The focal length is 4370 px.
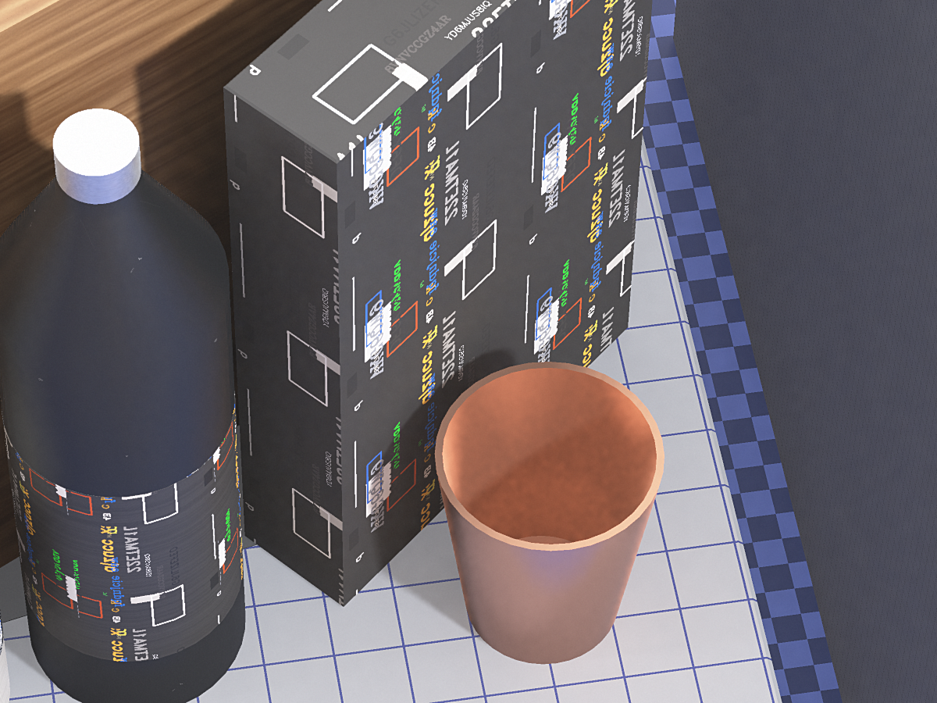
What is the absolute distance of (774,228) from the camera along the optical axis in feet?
8.750

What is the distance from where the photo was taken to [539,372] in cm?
172.9

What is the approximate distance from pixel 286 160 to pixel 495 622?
26.2 centimetres

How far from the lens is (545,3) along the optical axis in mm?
1615

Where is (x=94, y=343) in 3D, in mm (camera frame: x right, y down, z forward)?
(-133, -3, 1558)

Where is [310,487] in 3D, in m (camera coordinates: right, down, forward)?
(-0.063, 0.054, 1.731)

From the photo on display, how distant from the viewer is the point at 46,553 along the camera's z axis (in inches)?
65.99

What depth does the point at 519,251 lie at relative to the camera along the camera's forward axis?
172.6cm

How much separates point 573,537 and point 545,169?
17.6cm

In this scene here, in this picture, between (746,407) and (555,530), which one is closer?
(555,530)

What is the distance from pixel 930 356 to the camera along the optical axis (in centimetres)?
227.3

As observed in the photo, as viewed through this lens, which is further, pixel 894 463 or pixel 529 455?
pixel 894 463

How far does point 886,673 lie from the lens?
8.187ft

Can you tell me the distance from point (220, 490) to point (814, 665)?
1048mm

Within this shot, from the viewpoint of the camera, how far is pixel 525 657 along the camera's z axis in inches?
69.50

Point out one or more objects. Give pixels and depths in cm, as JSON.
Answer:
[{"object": "cup", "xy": [548, 489], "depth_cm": 178.0}]

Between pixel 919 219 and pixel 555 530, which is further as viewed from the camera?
pixel 919 219

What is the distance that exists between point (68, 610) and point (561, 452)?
21.2 cm
